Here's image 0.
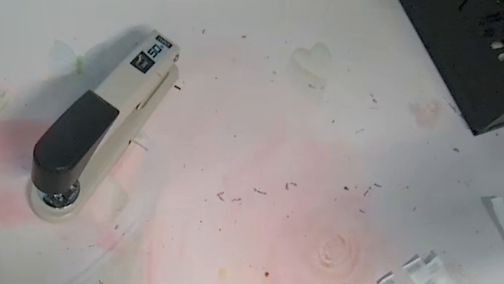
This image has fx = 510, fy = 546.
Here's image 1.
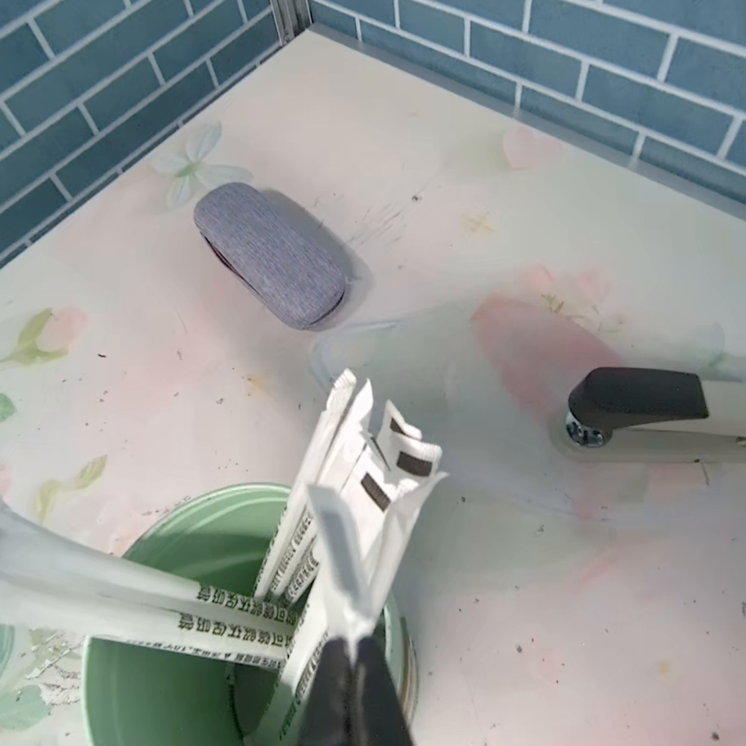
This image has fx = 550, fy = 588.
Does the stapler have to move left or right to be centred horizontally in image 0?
right
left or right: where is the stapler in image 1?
right
